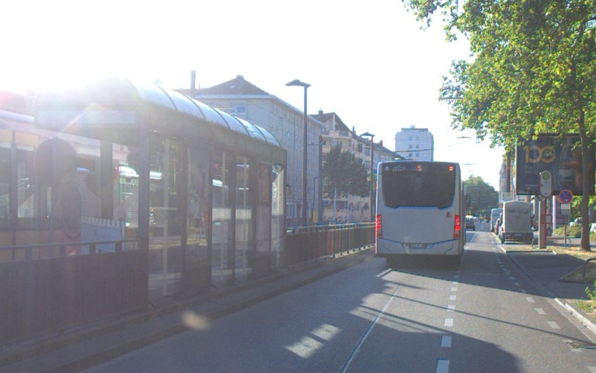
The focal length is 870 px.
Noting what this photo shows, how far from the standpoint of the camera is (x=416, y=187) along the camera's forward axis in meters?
24.9

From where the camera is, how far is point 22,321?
8.31 m

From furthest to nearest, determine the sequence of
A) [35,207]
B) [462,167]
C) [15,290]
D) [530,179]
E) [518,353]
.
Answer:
[530,179]
[462,167]
[35,207]
[518,353]
[15,290]

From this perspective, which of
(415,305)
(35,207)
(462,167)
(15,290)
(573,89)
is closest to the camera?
(15,290)

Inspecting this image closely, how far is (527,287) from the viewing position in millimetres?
19048

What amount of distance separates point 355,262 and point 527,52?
27.2ft

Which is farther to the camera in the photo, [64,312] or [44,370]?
[64,312]

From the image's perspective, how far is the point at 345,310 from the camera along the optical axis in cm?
1392

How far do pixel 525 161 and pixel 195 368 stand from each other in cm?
3484

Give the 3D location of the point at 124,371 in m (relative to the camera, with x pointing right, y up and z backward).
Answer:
(-1.64, -1.66, -8.28)

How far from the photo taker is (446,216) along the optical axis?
80.9ft

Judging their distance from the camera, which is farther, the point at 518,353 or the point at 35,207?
the point at 35,207

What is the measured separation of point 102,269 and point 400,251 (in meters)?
15.8

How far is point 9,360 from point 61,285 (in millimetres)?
1392

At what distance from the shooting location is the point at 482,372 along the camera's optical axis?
8.54 meters

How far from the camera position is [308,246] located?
22.3 m

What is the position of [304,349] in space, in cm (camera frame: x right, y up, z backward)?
(8, -177, -986)

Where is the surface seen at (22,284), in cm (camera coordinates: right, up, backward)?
(-258, -88, -831)

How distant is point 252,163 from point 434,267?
11300 mm

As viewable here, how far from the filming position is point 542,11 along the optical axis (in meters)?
20.6

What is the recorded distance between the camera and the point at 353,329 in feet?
38.0

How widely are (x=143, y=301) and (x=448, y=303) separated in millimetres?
6288
